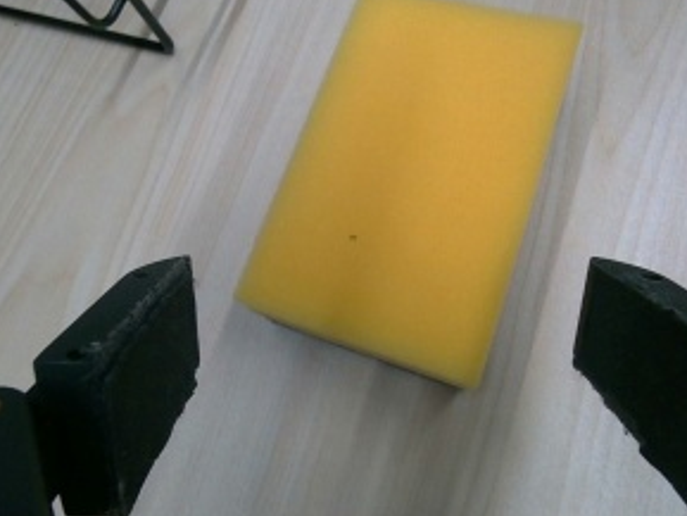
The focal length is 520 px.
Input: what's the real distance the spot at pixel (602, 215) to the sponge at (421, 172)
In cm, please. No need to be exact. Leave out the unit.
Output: 7
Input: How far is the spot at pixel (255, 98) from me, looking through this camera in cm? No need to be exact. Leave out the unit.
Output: 20
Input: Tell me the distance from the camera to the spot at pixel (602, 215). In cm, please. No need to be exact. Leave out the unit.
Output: 17
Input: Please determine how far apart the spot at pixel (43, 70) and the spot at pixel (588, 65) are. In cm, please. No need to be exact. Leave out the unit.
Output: 22
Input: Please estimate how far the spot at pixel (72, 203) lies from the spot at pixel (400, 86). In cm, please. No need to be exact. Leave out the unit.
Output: 13
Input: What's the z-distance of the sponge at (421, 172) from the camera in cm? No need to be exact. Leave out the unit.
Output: 14
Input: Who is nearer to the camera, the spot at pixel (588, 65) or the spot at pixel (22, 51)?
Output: spot at pixel (588, 65)
